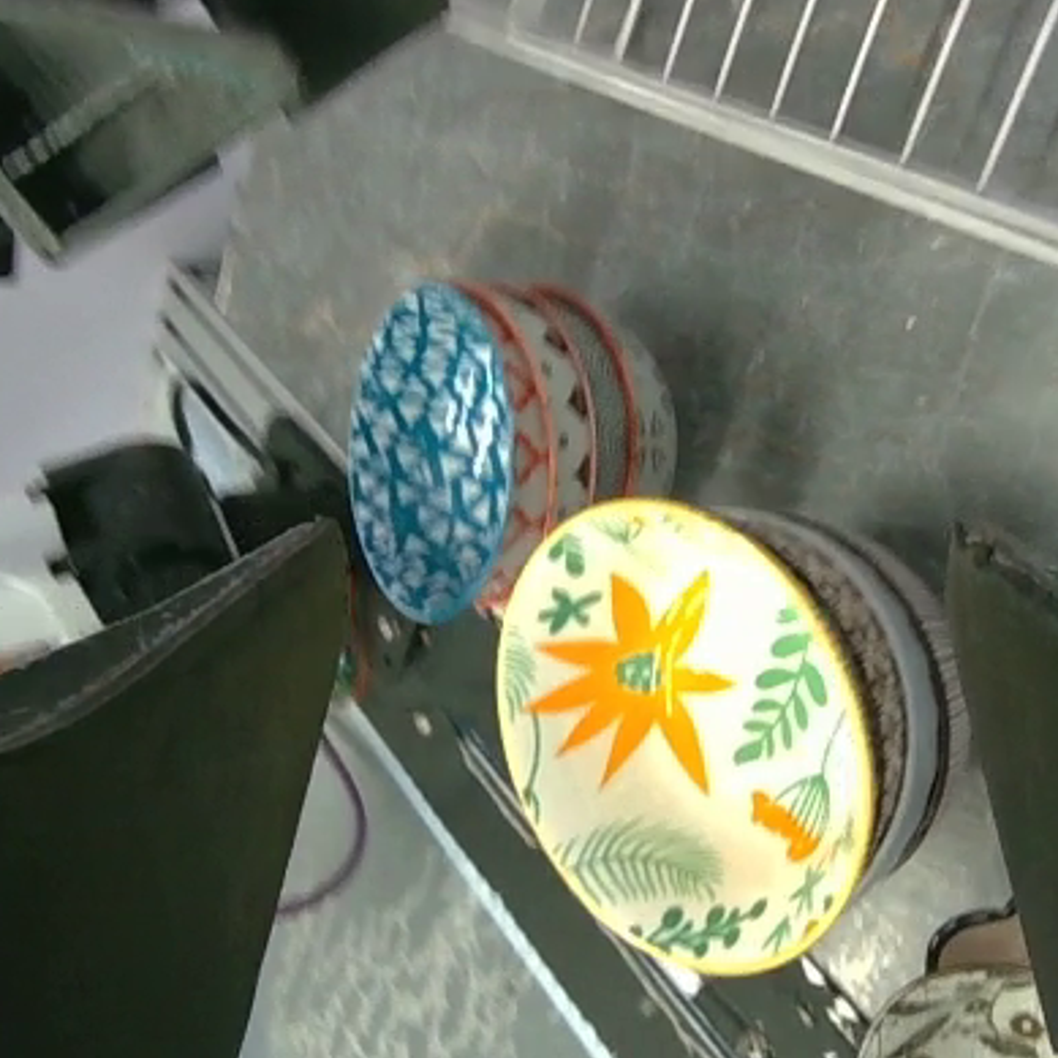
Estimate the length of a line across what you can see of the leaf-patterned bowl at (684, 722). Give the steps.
Physical size ≈ 12.1 cm
Opposite edges: (589, 509), (782, 961)
Apparent size = √((782 - 589)² + (961 - 509)²) = 491 px
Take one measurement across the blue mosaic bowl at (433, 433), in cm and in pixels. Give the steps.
Physical size ≈ 11.7 cm
Opposite edges: (421, 621), (441, 287)
Apparent size = √((441 - 421)² + (621 - 287)²) = 335 px
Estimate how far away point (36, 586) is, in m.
0.479
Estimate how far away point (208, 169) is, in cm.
27.3
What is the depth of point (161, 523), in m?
0.505
